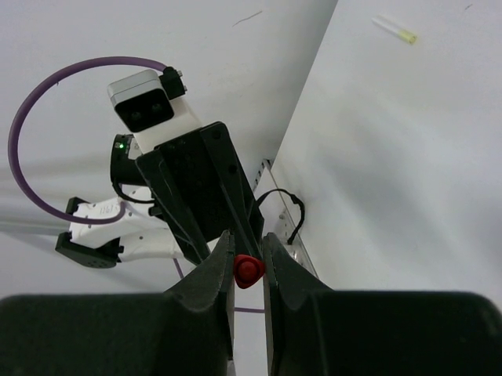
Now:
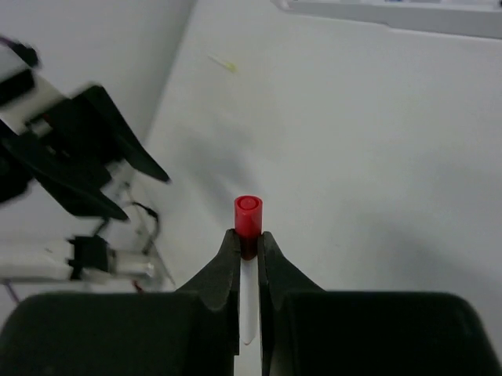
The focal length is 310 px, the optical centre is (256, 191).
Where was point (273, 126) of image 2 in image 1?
[480, 129]
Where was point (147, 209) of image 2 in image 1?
[291, 196]
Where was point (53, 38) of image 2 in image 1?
[207, 20]
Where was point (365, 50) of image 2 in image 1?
out of view
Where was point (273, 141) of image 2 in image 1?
[479, 150]
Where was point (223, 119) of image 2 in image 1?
[395, 108]
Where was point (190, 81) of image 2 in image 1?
[347, 54]
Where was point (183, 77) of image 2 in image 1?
[338, 49]
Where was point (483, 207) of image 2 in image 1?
out of view
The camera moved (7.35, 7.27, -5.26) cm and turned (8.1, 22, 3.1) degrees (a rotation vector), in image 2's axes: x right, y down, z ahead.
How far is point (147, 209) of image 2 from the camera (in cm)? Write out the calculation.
Same point in image 1: (291, 196)
Lens distortion: small
With the camera's turn undone = (291, 196) rotated by (-8.1, -22, -3.1) degrees = (171, 243)
Parallax in y = 243 - 209 = 34 px
Pixels from centre = 243 - 191 = 52 px
Depth = (focal length * move down - pixels from centre * move ahead) / parallax = (310 * 7.27 - 52 * (-5.26)) / 34 = (2253.7 - (-273.52)) / 34 = 2527.22 / 34 = 74.3 cm
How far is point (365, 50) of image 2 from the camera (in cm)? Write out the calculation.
Same point in image 1: out of view, so can't triangulate
Depth by eye ≈ 36.1 cm
